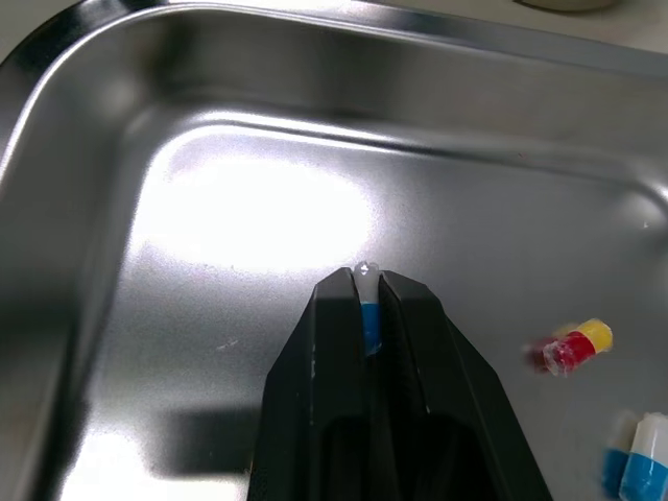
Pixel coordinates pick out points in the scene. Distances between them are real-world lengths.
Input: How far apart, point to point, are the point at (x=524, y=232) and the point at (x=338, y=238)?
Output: The distance is about 5.4 centimeters.
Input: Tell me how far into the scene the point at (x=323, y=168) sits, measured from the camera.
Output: Around 11.2 centimeters.
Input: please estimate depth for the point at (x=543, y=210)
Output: About 11.8 centimeters from the camera.
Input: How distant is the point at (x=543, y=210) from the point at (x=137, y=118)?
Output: Roughly 11.6 centimeters.
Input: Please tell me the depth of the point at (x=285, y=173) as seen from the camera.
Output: It's about 11.0 centimeters away.
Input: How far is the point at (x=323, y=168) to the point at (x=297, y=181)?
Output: Roughly 0.8 centimeters.
